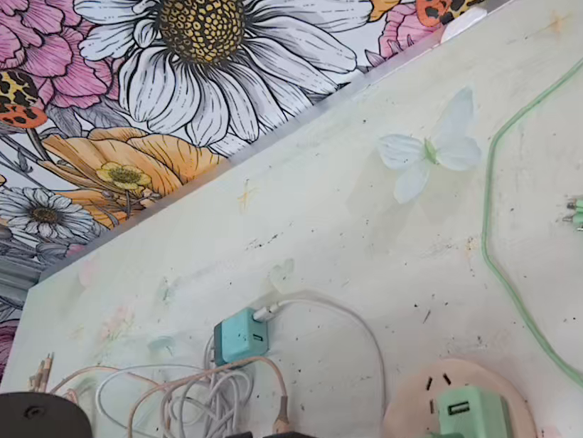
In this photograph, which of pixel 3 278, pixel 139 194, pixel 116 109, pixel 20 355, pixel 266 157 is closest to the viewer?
pixel 266 157

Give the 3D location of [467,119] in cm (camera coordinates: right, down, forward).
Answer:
(15.5, -8.2, 40.2)

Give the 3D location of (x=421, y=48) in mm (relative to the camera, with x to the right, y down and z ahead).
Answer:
(138, -166, 494)

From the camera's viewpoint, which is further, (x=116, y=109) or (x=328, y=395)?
(x=116, y=109)

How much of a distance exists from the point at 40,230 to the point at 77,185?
153 millimetres

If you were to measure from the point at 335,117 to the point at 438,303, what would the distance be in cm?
25.7

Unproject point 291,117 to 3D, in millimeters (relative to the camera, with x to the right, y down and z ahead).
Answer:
(7, -116, 632)

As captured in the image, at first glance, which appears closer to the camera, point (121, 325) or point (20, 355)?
point (121, 325)

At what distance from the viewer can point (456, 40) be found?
17.73 inches

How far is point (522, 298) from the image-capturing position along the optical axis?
30.0 centimetres

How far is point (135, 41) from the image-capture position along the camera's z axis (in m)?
0.570

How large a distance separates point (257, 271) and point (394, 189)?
6.98 inches

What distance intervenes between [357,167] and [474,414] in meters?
0.295

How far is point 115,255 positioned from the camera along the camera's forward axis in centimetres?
77.8

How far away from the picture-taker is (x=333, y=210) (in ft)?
1.577

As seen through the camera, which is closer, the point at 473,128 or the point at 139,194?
the point at 473,128

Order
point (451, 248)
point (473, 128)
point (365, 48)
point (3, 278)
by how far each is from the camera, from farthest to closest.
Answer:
point (3, 278), point (365, 48), point (473, 128), point (451, 248)

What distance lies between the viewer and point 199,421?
50.0 cm

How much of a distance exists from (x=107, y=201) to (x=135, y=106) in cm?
21.3

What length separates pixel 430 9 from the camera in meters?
0.490

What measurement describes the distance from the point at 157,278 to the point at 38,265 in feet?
1.339

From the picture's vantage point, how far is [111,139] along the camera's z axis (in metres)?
0.698

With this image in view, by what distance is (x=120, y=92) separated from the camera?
633mm
